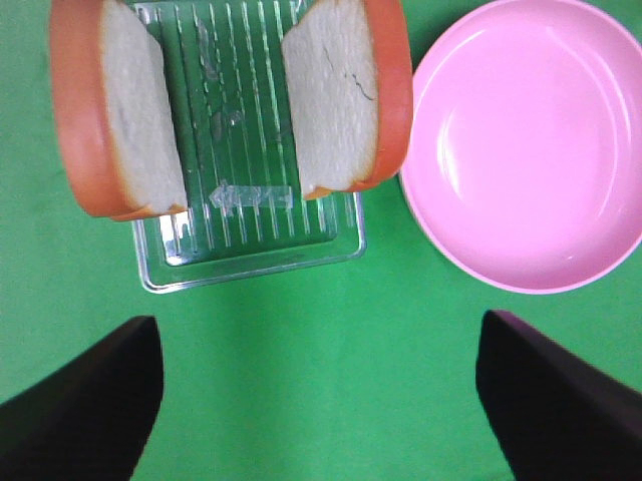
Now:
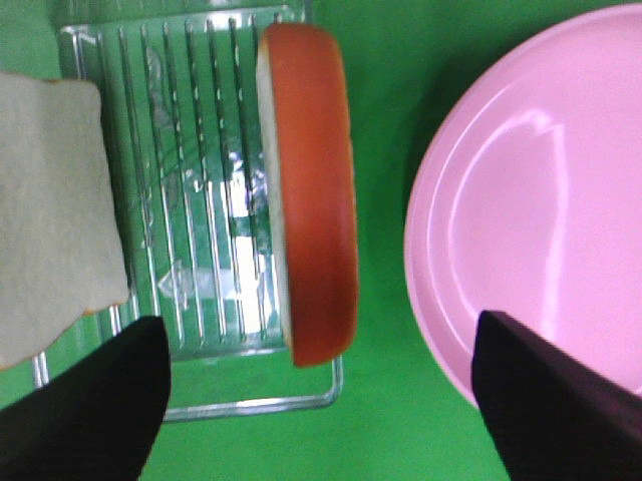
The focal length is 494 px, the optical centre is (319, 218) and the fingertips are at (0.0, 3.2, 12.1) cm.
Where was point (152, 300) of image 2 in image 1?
[203, 211]
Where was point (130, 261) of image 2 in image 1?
[186, 180]
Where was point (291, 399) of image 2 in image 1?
[324, 259]
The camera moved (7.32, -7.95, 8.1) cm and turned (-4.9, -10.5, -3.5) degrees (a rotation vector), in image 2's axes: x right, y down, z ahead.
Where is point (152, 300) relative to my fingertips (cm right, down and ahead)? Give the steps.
Same point in image 1: (203, 211)
Lens distortion: small
Without the rotation = (203, 211) rotated by (4.9, 10.5, 3.5) degrees = (297, 165)
Shift in x = 297 - 152 = 145 px
Pixels from centre = 297 - 319 = -22 px
Depth = (focal length * move right - pixels from centre * move ahead) / shift = (494 * 7.32 - (-22) * 8.1) / 145 = (3616.08 - (-178.2)) / 145 = 3794.28 / 145 = 26.2 cm
Right of the camera ~ -8.7 cm
Down from the camera ~ 4.3 cm
From the fingertips = (right, down, depth) - fingertips = (-8.7, 4.3, 26.2) - (0.0, 3.2, 12.1) = (-8.7, 1.1, 14.1) cm
Between the fingers? no
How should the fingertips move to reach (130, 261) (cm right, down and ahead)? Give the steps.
Same point in image 1: (186, 180)
Lens distortion: small
Without the rotation = (186, 180) rotated by (4.9, 10.5, 3.5) degrees = (282, 134)
Shift in x = 282 - 130 = 152 px
Pixels from centre = 282 - 319 = -37 px
Depth = (focal length * move right - pixels from centre * move ahead) / shift = (494 * 7.32 - (-37) * 8.1) / 152 = (3616.08 - (-299.7)) / 152 = 3915.78 / 152 = 25.8 cm
Right of the camera = (x - centre x) * depth / focal length = (130 - 319) * 25.8 / 494 = -9.9 cm
Down from the camera = (y - centre y) * depth / focal length = (261 - 218) * 25.8 / 494 = 2.2 cm
From the fingertips = (right, down, depth) - fingertips = (-9.9, 2.2, 25.8) - (0.0, 3.2, 12.1) = (-9.9, -1.0, 13.7) cm
Between the fingers? no
